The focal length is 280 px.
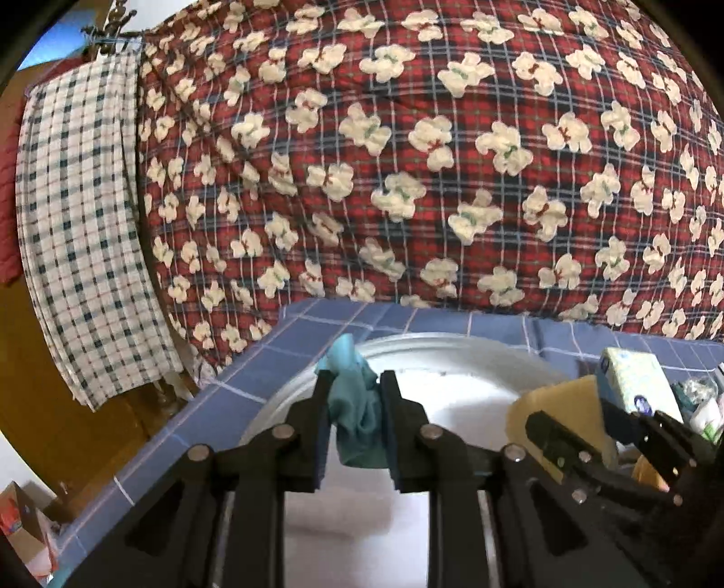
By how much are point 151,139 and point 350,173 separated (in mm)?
571

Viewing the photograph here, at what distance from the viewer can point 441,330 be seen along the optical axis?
0.385m

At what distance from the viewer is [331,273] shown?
0.500 meters

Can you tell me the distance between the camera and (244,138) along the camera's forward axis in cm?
37.9

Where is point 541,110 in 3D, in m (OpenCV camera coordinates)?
(0.243, -0.258, 0.225)

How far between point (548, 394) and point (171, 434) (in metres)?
0.339

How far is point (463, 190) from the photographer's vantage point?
32.5cm

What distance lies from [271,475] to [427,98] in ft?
1.325

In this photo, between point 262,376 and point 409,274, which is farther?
point 409,274

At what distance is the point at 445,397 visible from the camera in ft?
0.835

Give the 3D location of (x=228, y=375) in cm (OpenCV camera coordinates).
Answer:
(-16.2, 8.4, 32.5)

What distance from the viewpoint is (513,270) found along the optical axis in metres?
0.354

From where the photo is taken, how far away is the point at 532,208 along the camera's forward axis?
0.298 m

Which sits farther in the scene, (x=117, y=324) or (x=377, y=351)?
(x=117, y=324)

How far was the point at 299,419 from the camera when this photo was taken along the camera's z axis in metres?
0.088

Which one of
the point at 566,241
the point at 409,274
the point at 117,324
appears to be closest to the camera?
the point at 566,241

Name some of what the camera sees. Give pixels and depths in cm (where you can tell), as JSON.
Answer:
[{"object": "round silver basin", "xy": [452, 344], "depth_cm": 26.2}, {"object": "checked cloth", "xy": [81, 226]}, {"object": "crumpled teal cloth", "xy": [357, 421], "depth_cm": 9.6}, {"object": "sponge", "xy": [556, 398], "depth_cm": 11.9}]

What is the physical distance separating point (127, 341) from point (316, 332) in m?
0.604
